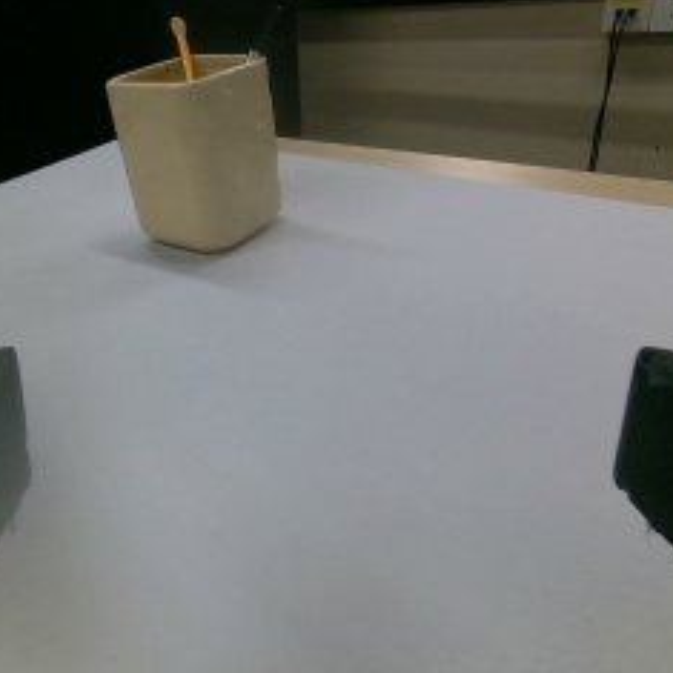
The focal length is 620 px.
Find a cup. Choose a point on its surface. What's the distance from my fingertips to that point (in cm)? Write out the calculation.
Where the fingertips would meet: pixel (313, 364), depth ≈ 11.2 cm
Cup: pixel (196, 153), depth ≈ 36.7 cm
Forward = object depth - fingertip depth = 36.7 - 11.2 = 25.5 cm
Right of the fingertips ≈ -4.9 cm
Down from the fingertips ≈ -11.0 cm
Total distance = √(forward² + right² + down²) = √(25.5² + (-4.9)² + (-11.0)²) = 28.2 cm
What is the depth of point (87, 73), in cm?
98.3
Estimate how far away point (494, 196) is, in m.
0.432
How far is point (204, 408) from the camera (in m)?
0.277
